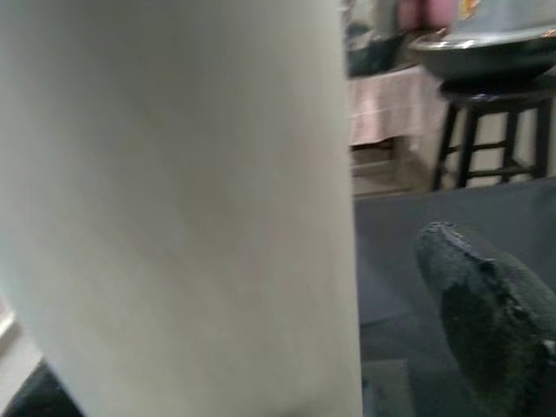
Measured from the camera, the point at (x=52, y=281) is 4.7cm away.
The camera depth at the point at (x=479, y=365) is 6.7cm.
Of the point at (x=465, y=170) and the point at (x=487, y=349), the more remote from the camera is the point at (x=465, y=170).
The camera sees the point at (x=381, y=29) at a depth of 86.1cm.
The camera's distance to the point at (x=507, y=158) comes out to 83.9cm.
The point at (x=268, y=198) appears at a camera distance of 4.3cm.
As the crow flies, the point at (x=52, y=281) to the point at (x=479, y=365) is 7.5cm.
